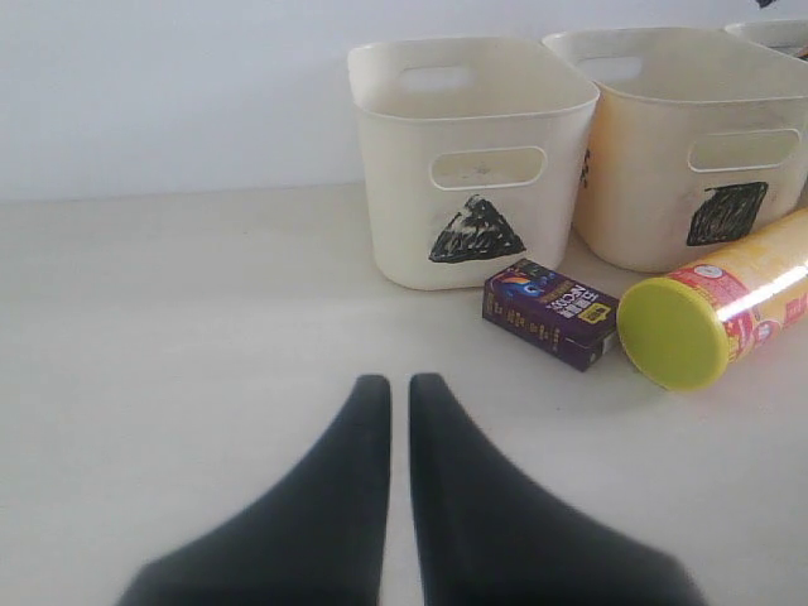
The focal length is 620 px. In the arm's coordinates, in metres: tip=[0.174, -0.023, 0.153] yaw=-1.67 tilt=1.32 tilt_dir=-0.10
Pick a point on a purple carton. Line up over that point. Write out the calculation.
Purple carton: pixel (552, 311)
Going straight down, the gripper lands: below the picture
Error right in the picture ≈ 0.095 m
Error up in the picture ≈ 0.238 m
Picture right, in the arm's axes = (cos(yaw), sin(yaw)) = (cos(-1.67), sin(-1.67)) = (-0.099, -0.995)
Picture up, in the arm's axes = (-sin(yaw), cos(yaw)) = (0.995, -0.099)
Move = error right · picture right + error up · picture up = 0.095 · (-0.099, -0.995) + 0.238 · (0.995, -0.099) = (0.227, -0.118) m
New position = tip + move = (0.174, -0.023) + (0.227, -0.118) = (0.401, -0.141) m
Distance to move = √(0.227² + (-0.118)²) = 0.256 m
Already lined up (within 0.02 m)? 0.256 ≥ 0.02, so no
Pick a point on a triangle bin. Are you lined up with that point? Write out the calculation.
Triangle bin: pixel (474, 164)
Going straight down, the gripper lands: below the picture
Error right in the picture ≈ 0.052 m
Error up in the picture ≈ 0.352 m
Picture right, in the arm's axes = (cos(yaw), sin(yaw)) = (cos(-1.67), sin(-1.67)) = (-0.099, -0.995)
Picture up, in the arm's axes = (-sin(yaw), cos(yaw)) = (0.995, -0.099)
Move = error right · picture right + error up · picture up = 0.052 · (-0.099, -0.995) + 0.352 · (0.995, -0.099) = (0.345, -0.087) m
New position = tip + move = (0.174, -0.023) + (0.345, -0.087) = (0.519, -0.110) m
Distance to move = √(0.345² + (-0.087)²) = 0.356 m
Lined up (within 0.02 m)? 0.356 ≥ 0.02, so no
